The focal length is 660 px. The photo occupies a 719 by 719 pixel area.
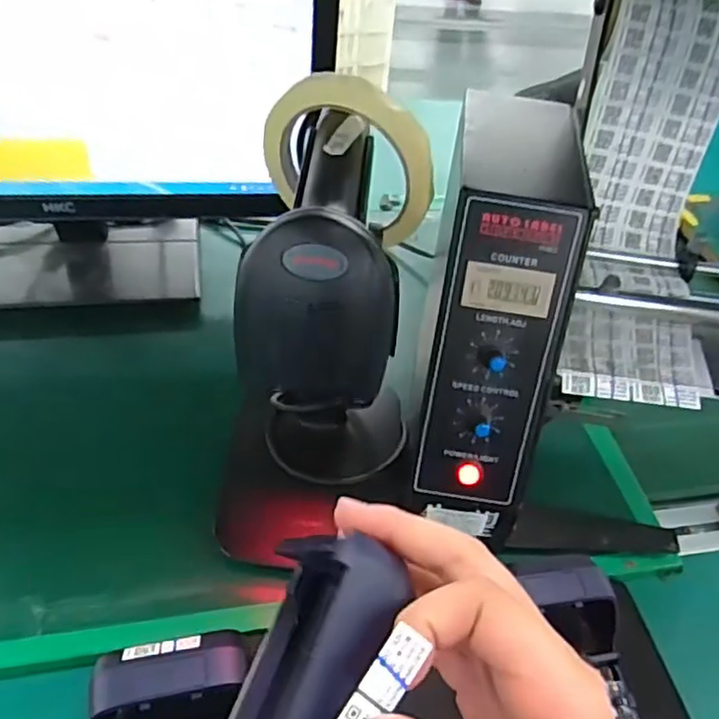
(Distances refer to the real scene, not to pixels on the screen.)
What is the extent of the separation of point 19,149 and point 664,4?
0.462 metres

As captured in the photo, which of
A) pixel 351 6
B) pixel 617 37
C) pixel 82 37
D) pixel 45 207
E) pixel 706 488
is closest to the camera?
pixel 617 37

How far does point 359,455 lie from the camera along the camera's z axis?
457 millimetres

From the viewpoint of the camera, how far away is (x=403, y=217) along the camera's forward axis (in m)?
0.386

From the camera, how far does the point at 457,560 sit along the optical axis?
0.624 ft

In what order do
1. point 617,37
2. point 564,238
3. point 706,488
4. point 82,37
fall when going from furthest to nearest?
point 706,488 → point 82,37 → point 617,37 → point 564,238

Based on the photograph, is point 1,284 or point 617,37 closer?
point 617,37

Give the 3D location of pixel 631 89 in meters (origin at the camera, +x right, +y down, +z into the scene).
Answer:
(0.165, -0.160, 0.408)

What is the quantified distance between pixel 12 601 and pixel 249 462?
0.165 m

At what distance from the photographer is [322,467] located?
0.447m

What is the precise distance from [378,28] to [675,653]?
122.0 centimetres

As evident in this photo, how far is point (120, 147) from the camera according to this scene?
0.543 m

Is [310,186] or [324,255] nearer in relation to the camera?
[324,255]

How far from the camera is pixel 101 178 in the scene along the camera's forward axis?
21.98 inches

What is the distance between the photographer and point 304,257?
0.887 ft

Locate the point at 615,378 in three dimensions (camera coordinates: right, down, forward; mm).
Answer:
(149, 12, 376)

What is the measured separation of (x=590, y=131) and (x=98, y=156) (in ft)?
1.221

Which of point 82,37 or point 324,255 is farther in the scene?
point 82,37

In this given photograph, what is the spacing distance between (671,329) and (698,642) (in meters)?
0.299

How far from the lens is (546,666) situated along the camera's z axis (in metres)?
0.159

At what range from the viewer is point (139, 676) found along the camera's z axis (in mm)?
330

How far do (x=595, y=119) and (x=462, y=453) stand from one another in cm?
22.1

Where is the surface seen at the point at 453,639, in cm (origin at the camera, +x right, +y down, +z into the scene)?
(2.5, 7.5, 16.7)
